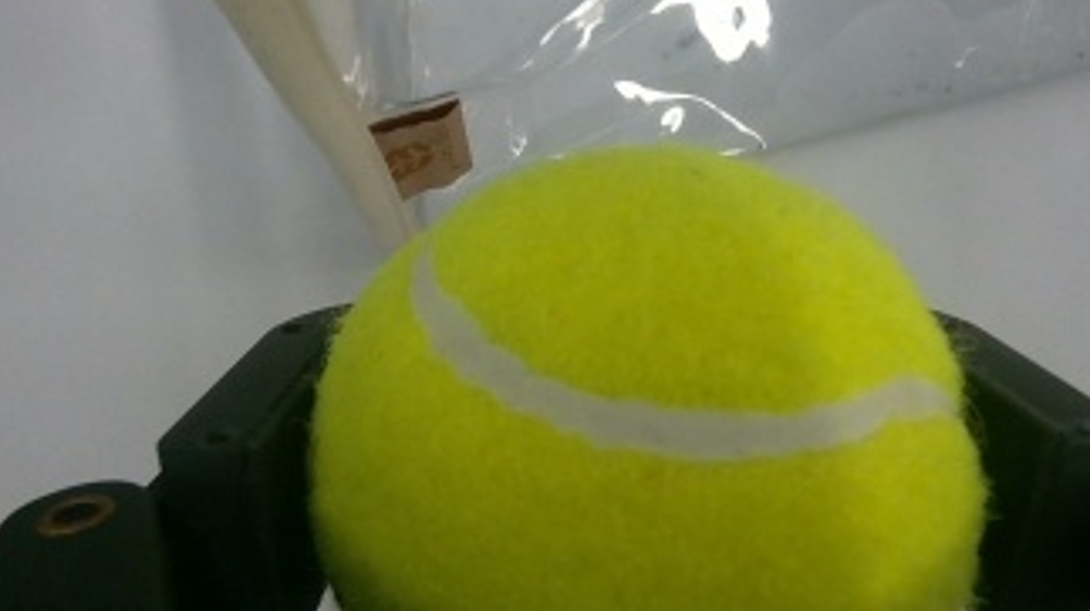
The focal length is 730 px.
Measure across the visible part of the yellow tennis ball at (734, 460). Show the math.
True size ≈ 6.5 cm
Edges: (315, 460), (976, 460)
Apparent size = 976 − 315 = 661 px
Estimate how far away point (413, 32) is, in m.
0.193
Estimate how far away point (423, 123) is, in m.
0.133
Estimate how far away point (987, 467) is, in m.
0.081
